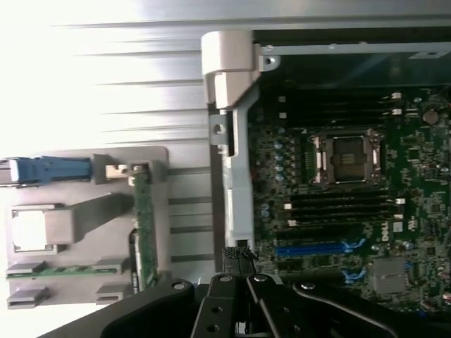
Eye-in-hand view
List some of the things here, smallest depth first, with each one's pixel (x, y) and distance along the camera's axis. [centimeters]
gray metal computer chassis: [232, 63]; 20.7 cm
gray plastic block: [60, 229]; 23.0 cm
blue plastic connector: [41, 170]; 23.5 cm
green circuit board: [143, 251]; 30.3 cm
gray plastic block: [22, 298]; 34.5 cm
gray plastic block: [29, 267]; 34.7 cm
gray plastic block: [108, 293]; 35.0 cm
gray plastic block: [120, 264]; 35.0 cm
green RAM module: [72, 270]; 35.1 cm
blue plastic connector: [350, 278]; 35.7 cm
blue plastic connector: [342, 247]; 36.1 cm
gray plastic block: [158, 170]; 36.3 cm
green circuit board: [351, 188]; 36.3 cm

